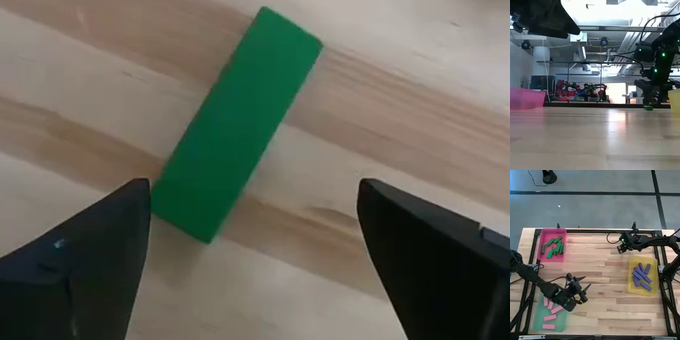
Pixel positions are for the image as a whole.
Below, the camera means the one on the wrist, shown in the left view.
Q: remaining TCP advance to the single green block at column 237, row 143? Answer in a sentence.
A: To be level with the single green block at column 237, row 143, the gripper must still advance 25 mm.
